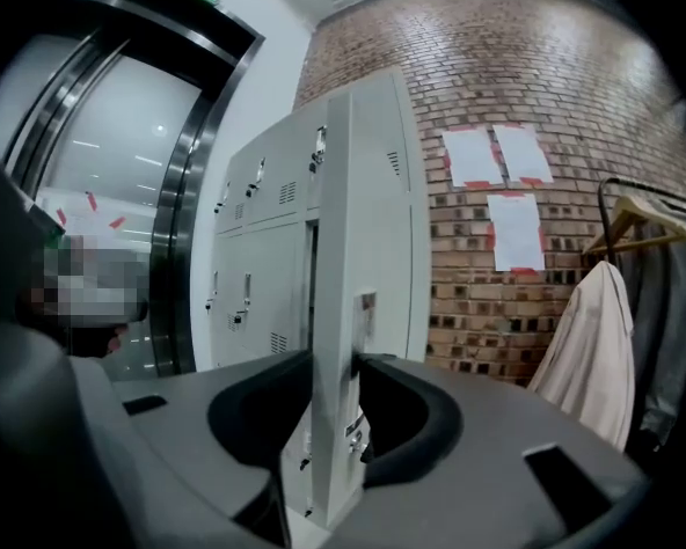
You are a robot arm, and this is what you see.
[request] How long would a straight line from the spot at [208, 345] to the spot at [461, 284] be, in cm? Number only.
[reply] 118.2
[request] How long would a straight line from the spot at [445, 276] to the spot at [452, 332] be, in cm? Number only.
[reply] 22.4
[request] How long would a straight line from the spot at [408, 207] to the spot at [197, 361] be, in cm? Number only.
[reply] 106.9
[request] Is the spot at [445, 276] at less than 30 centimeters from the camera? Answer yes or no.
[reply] No.
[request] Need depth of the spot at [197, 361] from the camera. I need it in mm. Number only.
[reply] 660
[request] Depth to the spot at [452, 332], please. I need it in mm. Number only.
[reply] 609
